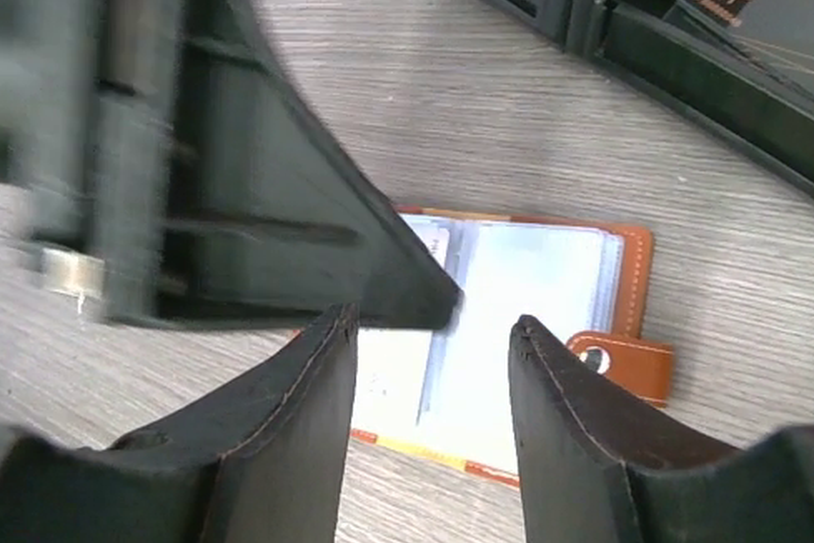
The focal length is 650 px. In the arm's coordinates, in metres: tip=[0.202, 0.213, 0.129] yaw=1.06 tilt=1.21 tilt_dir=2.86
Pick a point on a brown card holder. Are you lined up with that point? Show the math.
Brown card holder: at (633, 362)
Going straight down, the gripper lands at: (587, 369)
Error right in the image ≈ 0.023 m
Error up in the image ≈ 0.000 m
Image right, in the arm's axes = (cos(yaw), sin(yaw)) = (cos(1.06), sin(1.06)) = (0.489, 0.872)
Image up, in the arm's axes = (-sin(yaw), cos(yaw)) = (-0.872, 0.489)
Move = error right · image right + error up · image up = 0.023 · (0.489, 0.872) + 0.000 · (-0.872, 0.489) = (0.011, 0.020) m
New position = tip + move = (0.202, 0.213) + (0.011, 0.020) = (0.213, 0.233) m
Length of the move = √(0.011² + 0.020²) = 0.023 m
Lined up (within 0.02 m)? 0.023 ≥ 0.02, so no
